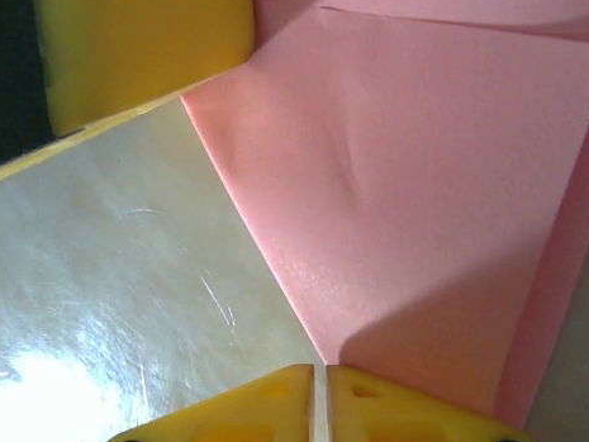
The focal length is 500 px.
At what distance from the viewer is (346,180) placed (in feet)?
0.280

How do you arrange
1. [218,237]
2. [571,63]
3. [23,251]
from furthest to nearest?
[23,251]
[218,237]
[571,63]

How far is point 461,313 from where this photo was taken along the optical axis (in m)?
0.080

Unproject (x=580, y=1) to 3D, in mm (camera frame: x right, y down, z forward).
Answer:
(36, -28, 60)

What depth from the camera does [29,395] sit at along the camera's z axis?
0.176 metres

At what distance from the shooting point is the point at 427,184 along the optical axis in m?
0.078

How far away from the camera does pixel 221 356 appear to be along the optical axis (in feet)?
0.379

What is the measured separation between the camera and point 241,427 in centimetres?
7.2

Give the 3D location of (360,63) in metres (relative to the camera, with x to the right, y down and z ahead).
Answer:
(0.011, -0.025, 0.078)

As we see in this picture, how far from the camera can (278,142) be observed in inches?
3.59

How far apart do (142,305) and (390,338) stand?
2.62 inches

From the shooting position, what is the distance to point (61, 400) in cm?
16.4

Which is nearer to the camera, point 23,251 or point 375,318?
point 375,318

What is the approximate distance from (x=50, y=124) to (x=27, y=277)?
11.3 centimetres

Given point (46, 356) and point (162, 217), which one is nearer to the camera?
point (162, 217)

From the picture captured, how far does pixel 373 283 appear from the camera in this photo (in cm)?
8.8

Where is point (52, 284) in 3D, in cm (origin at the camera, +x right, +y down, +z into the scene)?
(-7.0, 1.8, 14.8)

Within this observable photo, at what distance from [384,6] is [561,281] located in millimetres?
48

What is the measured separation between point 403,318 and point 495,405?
0.020m

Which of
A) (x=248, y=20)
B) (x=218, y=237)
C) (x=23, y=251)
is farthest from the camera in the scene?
(x=23, y=251)

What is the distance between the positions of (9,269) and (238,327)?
3.61 inches

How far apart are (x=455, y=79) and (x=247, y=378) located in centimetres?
7.7
